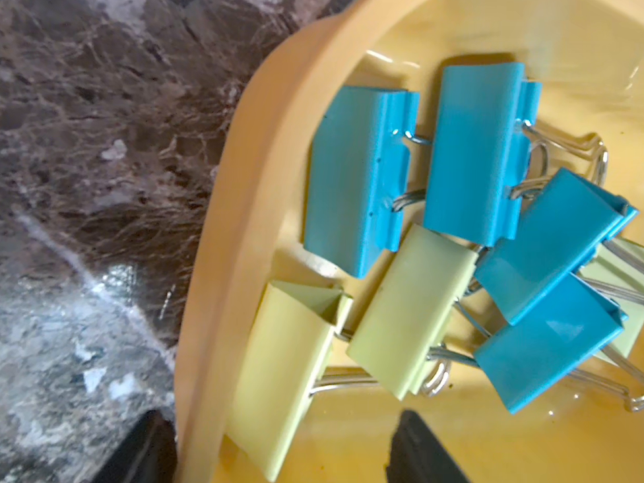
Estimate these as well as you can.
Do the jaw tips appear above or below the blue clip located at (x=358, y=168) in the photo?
below
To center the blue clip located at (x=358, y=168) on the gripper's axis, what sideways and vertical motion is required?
right 0.021 m and up 0.034 m
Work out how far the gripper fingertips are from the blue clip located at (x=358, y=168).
0.066 m
